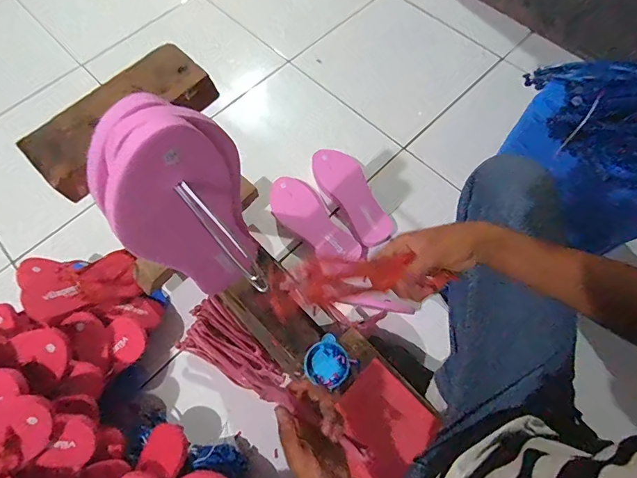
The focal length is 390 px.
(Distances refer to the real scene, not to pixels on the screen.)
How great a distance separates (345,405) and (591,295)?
1.241 ft

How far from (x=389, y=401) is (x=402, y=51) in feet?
3.09

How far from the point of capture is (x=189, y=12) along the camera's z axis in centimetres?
102.5

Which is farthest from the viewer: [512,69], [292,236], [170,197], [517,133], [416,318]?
[512,69]

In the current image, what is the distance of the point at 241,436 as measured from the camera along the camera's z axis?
68.7 centimetres

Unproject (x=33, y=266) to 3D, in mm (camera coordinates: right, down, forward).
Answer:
(-487, 46, 669)

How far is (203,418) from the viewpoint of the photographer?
27.66 inches

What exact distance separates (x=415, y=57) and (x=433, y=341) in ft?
2.63

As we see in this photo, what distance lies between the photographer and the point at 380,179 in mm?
850

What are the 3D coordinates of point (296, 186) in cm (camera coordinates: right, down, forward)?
(-4.6, -11.1, 82.4)

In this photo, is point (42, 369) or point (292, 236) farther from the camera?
point (292, 236)

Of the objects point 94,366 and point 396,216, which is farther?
point 396,216

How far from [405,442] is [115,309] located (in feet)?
1.73

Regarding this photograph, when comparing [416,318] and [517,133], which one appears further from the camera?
[416,318]

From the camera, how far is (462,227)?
1.545 ft

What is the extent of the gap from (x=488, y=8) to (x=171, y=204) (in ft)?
3.79

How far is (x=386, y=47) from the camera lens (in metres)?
1.12

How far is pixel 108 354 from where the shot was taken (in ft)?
2.15

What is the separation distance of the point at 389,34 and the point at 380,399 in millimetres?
965

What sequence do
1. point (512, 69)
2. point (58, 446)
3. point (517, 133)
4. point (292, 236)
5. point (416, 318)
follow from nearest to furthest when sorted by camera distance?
point (58, 446)
point (517, 133)
point (416, 318)
point (292, 236)
point (512, 69)

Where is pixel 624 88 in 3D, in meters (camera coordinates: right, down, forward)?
(0.420, -0.207, 0.537)

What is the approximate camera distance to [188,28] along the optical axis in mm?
1047

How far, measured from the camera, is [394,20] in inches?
42.34
